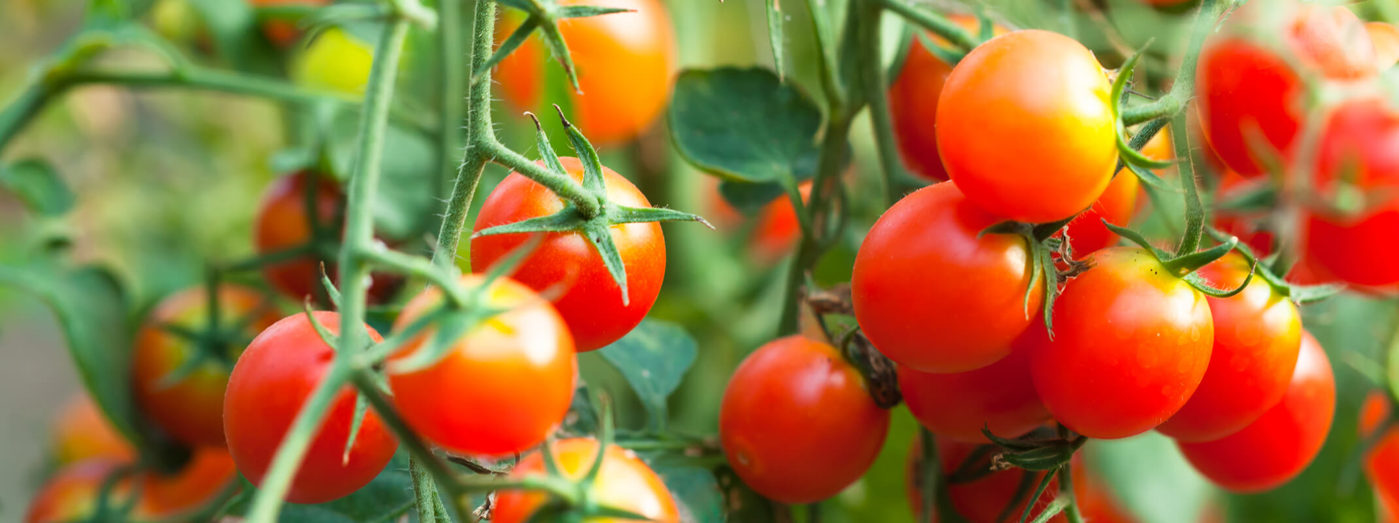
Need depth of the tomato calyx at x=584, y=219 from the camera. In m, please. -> ~0.218 m.
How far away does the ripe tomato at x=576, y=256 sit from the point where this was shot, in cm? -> ~22.1 cm.
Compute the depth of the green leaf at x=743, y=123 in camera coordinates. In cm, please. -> ~32.1 cm.
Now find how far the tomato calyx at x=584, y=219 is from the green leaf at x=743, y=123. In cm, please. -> ~11.0 cm.
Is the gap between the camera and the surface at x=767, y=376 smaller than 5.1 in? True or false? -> False.
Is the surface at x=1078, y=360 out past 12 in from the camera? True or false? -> False.
